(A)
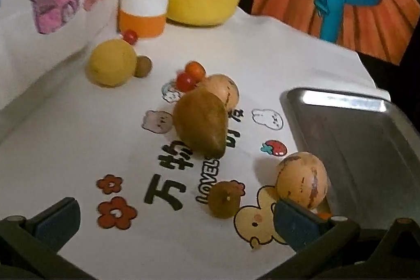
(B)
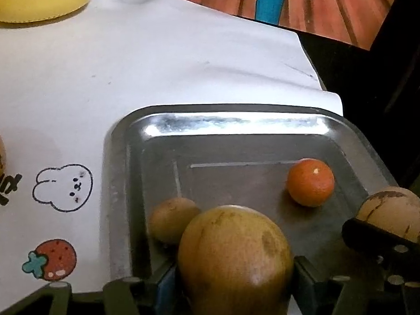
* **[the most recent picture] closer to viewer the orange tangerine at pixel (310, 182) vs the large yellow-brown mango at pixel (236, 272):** large yellow-brown mango
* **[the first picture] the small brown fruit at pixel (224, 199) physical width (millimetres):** 27
